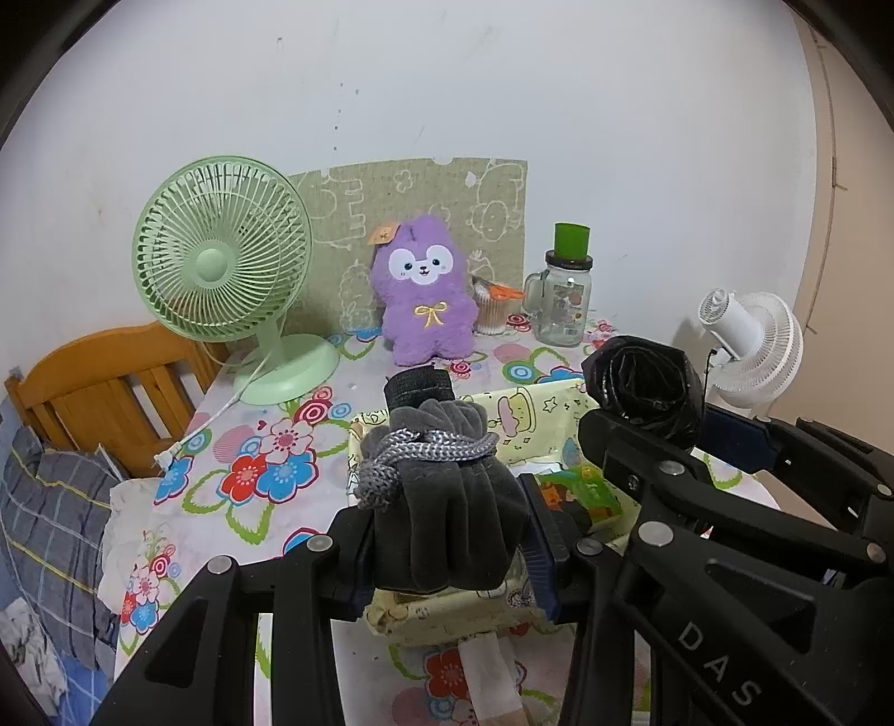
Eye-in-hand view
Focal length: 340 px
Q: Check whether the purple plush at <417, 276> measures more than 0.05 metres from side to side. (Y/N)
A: Y
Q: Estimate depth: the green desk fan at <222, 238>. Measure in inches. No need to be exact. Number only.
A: 10
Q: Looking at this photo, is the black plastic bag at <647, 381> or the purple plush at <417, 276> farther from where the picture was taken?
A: purple plush
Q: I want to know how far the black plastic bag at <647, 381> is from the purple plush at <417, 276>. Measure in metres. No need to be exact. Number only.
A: 0.40
